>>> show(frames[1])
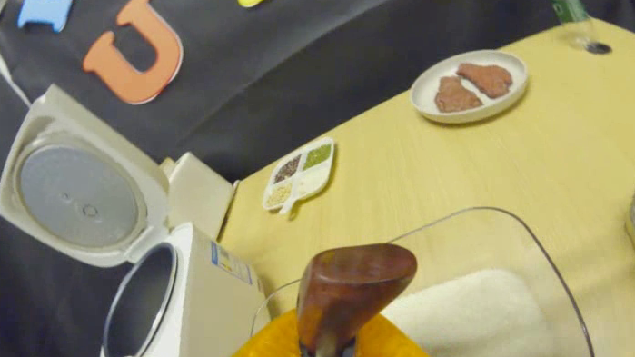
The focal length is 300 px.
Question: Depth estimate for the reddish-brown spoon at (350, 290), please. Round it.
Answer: Around 7 centimetres.

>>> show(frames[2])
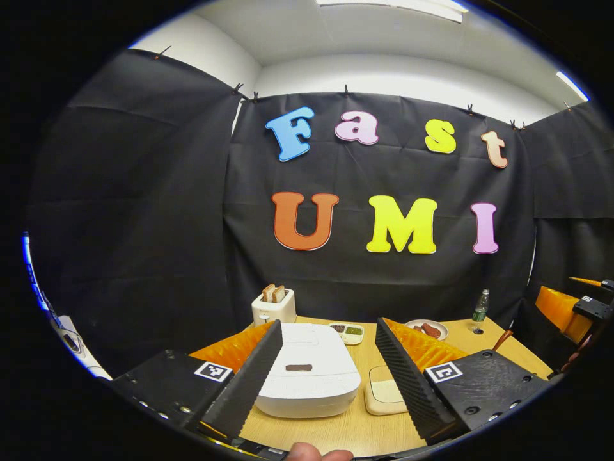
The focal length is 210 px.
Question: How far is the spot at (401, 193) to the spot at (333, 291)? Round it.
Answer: Around 59 centimetres.

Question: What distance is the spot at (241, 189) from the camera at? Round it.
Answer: Around 93 centimetres.

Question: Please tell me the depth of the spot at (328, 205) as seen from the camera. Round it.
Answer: Around 90 centimetres.

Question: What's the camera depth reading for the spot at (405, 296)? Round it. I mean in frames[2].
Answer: Around 80 centimetres.

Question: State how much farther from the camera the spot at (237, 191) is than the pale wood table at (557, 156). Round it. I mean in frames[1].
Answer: Around 48 centimetres.

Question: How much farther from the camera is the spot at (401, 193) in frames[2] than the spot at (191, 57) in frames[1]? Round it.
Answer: 22 centimetres.

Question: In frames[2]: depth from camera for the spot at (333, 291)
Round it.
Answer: Around 87 centimetres.

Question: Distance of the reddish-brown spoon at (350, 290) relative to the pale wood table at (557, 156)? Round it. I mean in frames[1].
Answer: Around 31 centimetres.

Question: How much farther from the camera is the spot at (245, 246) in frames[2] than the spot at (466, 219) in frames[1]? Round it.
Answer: 66 centimetres.

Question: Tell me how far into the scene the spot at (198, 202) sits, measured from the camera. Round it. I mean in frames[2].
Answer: Around 79 centimetres.

